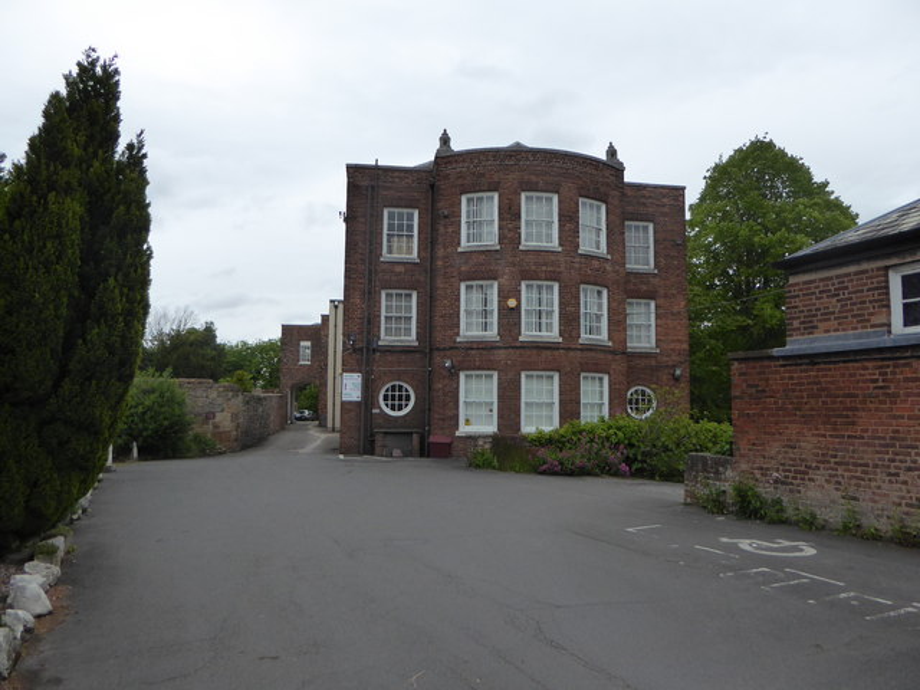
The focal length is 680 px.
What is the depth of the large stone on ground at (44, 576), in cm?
619.1
